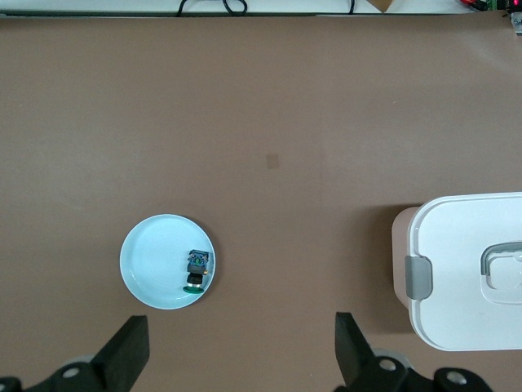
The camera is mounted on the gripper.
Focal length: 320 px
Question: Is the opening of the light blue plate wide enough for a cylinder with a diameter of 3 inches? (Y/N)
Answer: Y.

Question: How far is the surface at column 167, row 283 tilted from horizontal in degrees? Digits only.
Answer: 0

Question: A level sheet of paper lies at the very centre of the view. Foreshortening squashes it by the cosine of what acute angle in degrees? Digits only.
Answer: 1

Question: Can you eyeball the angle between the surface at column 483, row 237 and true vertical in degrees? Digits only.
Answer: 89

